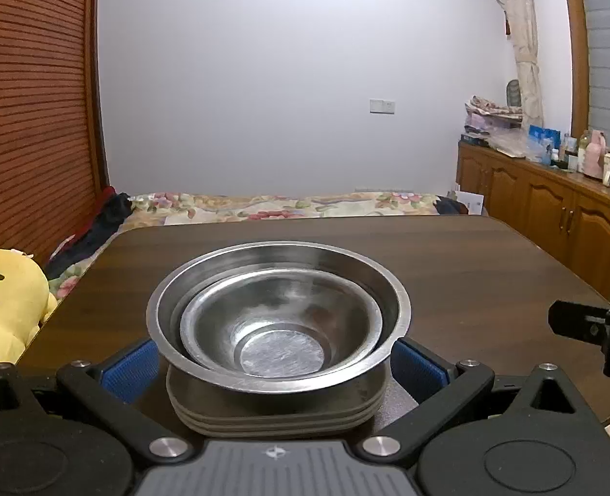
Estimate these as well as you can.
Prompt: What's the depth of pixel (523, 157) in this frame (meters)? Roughly is fine. Digits only.
Response: 1.6

Prompt: How much distance separates the camera from pixel (248, 293) (meters)? Roughly is fine. Digits only.
Response: 0.3

Prompt: Find the depth of pixel (78, 263). Answer in meters. Roughly is fine. Digits only.
Response: 0.8

Prompt: Determine whether pixel (501, 358) or pixel (414, 69) is closer to the camera.
Response: pixel (501, 358)

Prompt: How far is pixel (330, 115) from where the picture was taken (meters)? Roughly is fine. Digits only.
Response: 2.1

Prompt: How far would I have to move to get from pixel (78, 263) to pixel (450, 191) in a straight line (meters)? Roughly is fine. Digits only.
Response: 2.1

